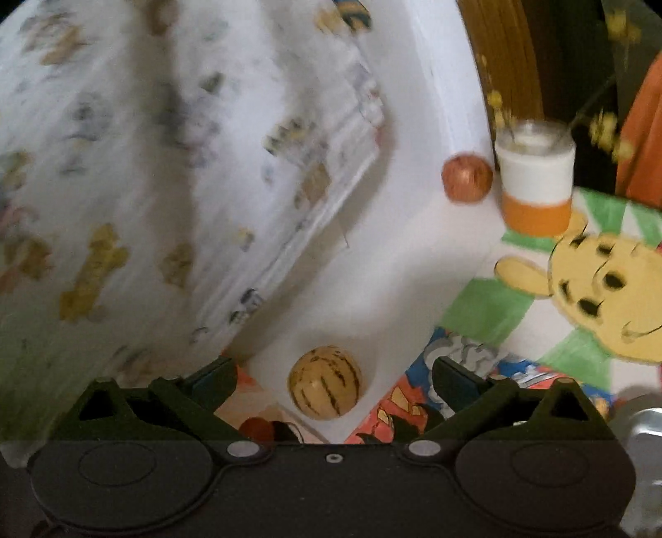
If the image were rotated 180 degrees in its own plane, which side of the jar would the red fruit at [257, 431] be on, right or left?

right

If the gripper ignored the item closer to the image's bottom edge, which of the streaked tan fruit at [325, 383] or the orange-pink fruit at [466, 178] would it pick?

the orange-pink fruit

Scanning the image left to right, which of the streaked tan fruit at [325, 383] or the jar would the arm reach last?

the jar

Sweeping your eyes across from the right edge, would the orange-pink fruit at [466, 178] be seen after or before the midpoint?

before

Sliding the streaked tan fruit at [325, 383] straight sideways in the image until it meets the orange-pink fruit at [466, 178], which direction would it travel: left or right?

right

